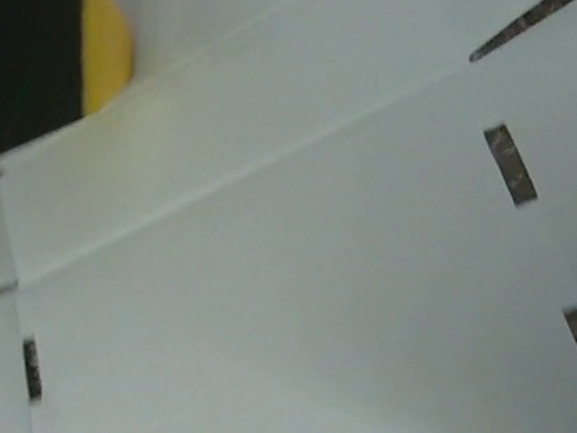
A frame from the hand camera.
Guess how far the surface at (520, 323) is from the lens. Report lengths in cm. 14.6 cm.
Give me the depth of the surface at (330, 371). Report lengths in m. About 0.159 m.
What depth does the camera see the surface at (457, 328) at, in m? Close to 0.150 m.
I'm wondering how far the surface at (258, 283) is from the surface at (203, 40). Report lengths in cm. About 7.5 cm apart.
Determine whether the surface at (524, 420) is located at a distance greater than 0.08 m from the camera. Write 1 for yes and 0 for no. 1
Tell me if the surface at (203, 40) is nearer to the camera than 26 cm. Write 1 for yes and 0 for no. 1
